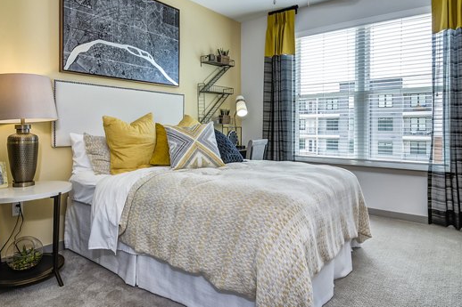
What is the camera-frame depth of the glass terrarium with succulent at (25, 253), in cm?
214.5
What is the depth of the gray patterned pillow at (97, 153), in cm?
268.2
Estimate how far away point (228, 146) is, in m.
3.04
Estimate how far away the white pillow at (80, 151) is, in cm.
270.9
